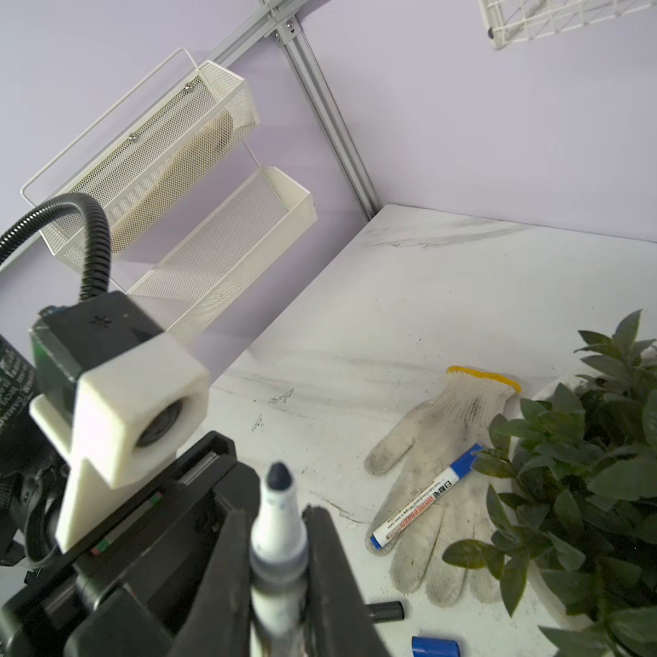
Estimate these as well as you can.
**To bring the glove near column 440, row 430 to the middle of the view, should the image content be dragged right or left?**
left

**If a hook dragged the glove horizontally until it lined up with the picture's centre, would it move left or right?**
left

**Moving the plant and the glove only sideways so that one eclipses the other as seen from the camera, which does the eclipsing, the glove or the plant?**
the plant

